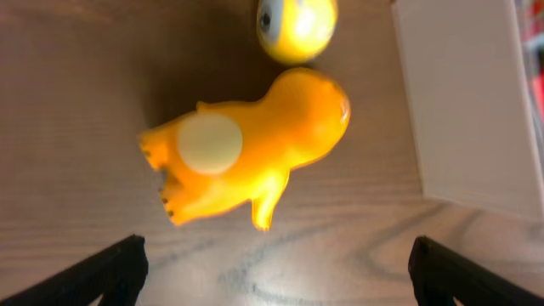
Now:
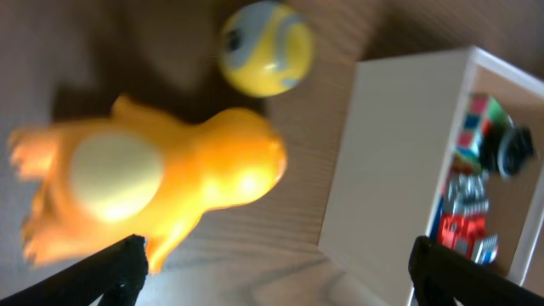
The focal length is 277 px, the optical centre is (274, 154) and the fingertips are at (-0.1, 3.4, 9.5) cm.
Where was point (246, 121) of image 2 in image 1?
[299, 78]
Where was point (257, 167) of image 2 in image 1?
[322, 114]
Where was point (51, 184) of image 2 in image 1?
[171, 166]
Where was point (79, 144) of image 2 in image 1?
[180, 132]
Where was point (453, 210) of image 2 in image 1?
out of view
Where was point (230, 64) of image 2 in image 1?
[269, 40]
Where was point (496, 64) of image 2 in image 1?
out of view
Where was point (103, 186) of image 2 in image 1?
[203, 155]
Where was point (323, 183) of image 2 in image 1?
[404, 127]
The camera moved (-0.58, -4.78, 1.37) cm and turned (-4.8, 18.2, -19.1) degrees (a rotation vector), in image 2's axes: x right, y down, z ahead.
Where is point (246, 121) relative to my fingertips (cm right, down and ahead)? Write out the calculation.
Same point in image 1: (299, 78)
Lens distortion: small
Corrected for the turn = (299, 78) rotated by (4.8, -18.2, 19.1) degrees = (240, 50)
Disparity in y = 50 - 121 = -71 px
Pixels from centre = 50 - 154 = -104 px
Depth = (focal length * move down - pixels from centre * move ahead) / disparity = (277 * (-4.78) - (-104) * 1.37) / (-71) = (-1324.06 - (-142.48)) / (-71) = -1181.58 / (-71) = 16.6 cm
Right of the camera = (x - centre x) * depth / focal length = (246 - 274) * 16.6 / 277 = -1.7 cm
Down from the camera = (y - centre y) * depth / focal length = (121 - 154) * 16.6 / 277 = -2.0 cm
From the fingertips = (right, down, depth) - fingertips = (-1.7, -2.0, 16.6) - (-0.1, 3.4, 9.5) = (-1.6, -5.4, 7.1) cm
Between the fingers? no
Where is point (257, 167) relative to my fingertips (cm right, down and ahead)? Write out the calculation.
Same point in image 1: (322, 114)
Lens distortion: small
Corrected for the turn = (322, 114) rotated by (4.8, -18.2, 19.1) degrees = (249, 94)
Disparity in y = 94 - 167 = -73 px
Pixels from centre = 94 - 154 = -60 px
Depth = (focal length * move down - pixels from centre * move ahead) / disparity = (277 * (-4.78) - (-60) * 1.37) / (-73) = (-1324.06 - (-82.2)) / (-73) = -1241.86 / (-73) = 17.0 cm
Right of the camera = (x - centre x) * depth / focal length = (257 - 274) * 17.0 / 277 = -1.0 cm
Down from the camera = (y - centre y) * depth / focal length = (167 - 154) * 17.0 / 277 = 0.8 cm
From the fingertips = (right, down, depth) - fingertips = (-1.0, 0.8, 17.0) - (-0.1, 3.4, 9.5) = (-0.9, -2.6, 7.5) cm
Between the fingers? no
